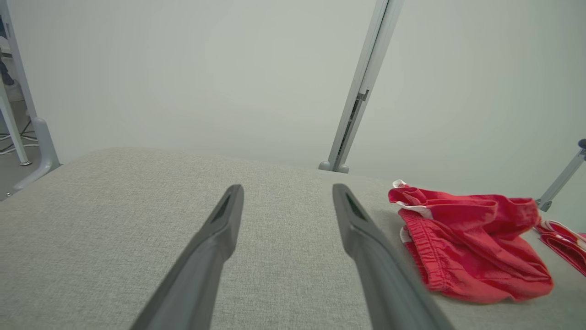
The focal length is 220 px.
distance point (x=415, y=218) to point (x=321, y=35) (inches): 23.5
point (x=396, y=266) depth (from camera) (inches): 2.6
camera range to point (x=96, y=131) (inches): 29.2
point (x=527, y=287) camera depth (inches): 8.8
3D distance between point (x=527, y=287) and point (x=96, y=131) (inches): 42.8
